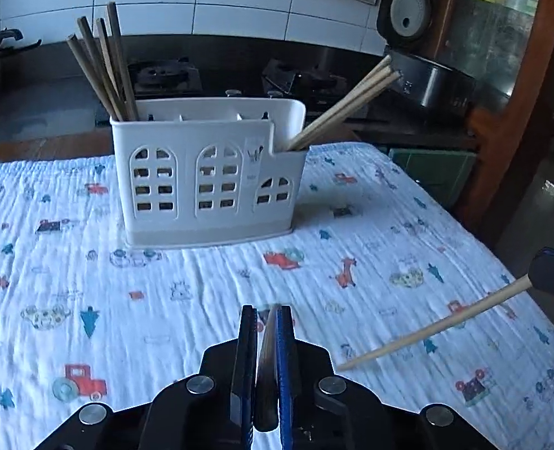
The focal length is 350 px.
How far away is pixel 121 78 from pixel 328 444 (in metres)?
0.283

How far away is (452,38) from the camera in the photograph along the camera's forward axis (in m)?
1.088

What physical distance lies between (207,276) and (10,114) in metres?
0.726

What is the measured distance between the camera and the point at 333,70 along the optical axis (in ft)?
4.022

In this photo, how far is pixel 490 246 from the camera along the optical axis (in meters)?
1.249

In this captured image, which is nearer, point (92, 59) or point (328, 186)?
point (92, 59)

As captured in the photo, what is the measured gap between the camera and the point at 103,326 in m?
0.263

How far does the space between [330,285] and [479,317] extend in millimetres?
183

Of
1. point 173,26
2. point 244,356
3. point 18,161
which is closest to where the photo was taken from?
point 244,356

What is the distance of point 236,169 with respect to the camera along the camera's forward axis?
328 millimetres

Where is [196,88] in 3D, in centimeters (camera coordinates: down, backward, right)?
(-34.5, -81.6, -20.0)

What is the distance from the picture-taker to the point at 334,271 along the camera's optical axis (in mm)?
364

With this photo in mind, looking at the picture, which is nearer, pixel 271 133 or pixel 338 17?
pixel 271 133

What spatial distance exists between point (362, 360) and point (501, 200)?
108.7 centimetres

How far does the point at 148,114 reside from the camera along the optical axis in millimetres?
322

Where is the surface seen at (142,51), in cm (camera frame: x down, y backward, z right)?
(-55.1, -94.4, -42.0)

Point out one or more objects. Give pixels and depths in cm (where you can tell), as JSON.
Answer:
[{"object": "pale chopstick", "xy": [434, 329]}, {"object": "printed cloth", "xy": [39, 314], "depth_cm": 25.5}, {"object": "dark chopstick", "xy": [265, 371], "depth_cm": 9.6}]

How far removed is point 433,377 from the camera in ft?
0.896
